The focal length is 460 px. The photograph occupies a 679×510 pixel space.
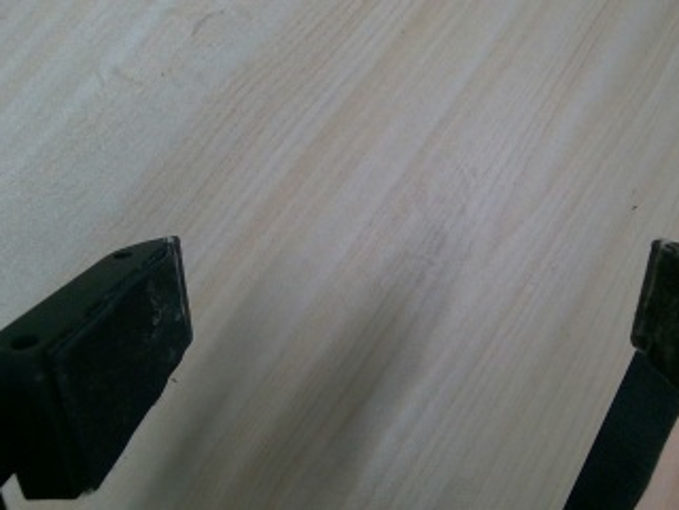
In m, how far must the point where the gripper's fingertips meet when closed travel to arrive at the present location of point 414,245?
0.034

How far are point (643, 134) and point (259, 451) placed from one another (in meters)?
0.177

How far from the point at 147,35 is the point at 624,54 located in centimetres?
17.1

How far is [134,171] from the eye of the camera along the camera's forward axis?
0.129 m

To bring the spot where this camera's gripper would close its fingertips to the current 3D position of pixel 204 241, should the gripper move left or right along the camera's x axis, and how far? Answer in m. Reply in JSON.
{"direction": "left", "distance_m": 0.057}

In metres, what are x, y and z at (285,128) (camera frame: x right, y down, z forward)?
(-0.016, -0.038, 0.139)

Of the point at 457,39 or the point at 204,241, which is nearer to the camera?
the point at 204,241

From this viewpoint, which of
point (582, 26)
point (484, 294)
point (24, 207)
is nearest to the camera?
point (24, 207)

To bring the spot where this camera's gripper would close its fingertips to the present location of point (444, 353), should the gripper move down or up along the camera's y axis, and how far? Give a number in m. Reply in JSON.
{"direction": "down", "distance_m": 0.029}

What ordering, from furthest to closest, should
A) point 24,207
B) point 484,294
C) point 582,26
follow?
point 582,26, point 484,294, point 24,207

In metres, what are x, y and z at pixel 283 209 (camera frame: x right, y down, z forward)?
(-0.016, -0.013, 0.136)

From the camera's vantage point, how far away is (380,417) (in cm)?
13.5

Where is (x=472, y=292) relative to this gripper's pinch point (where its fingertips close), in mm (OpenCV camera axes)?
(23, 10, 36)

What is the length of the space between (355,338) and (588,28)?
0.487 feet

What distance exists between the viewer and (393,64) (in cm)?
14.9

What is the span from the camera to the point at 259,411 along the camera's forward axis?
0.421 ft

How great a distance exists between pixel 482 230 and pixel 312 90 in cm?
7.0

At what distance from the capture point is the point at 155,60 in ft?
0.437

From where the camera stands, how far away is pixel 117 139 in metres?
0.129

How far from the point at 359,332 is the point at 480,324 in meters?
0.040

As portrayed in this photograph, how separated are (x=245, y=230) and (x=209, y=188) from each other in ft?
0.050

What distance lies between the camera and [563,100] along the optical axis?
0.162 m

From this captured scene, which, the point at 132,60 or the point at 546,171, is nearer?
the point at 132,60

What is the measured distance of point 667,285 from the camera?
0.257 ft

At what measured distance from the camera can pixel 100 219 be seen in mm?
126

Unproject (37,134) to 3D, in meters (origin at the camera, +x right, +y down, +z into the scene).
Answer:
(-0.077, -0.031, 0.125)
